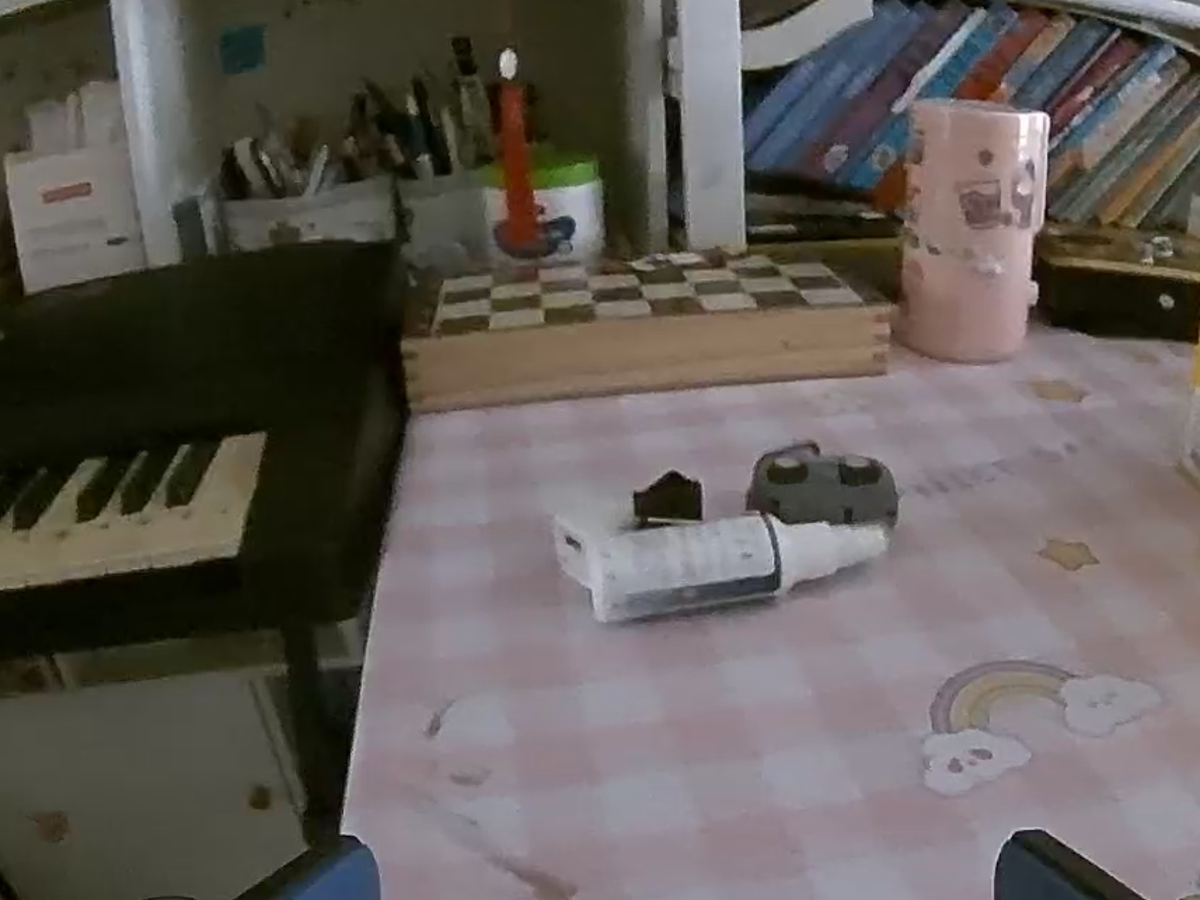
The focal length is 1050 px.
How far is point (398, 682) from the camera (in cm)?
37.1
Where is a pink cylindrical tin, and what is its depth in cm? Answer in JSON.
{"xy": [972, 247], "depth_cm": 59.8}
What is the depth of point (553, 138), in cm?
86.6
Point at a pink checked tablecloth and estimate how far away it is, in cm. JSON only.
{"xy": [759, 749], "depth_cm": 33.8}
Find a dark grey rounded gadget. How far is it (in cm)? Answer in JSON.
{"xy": [822, 489], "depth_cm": 42.2}
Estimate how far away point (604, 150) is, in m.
0.864
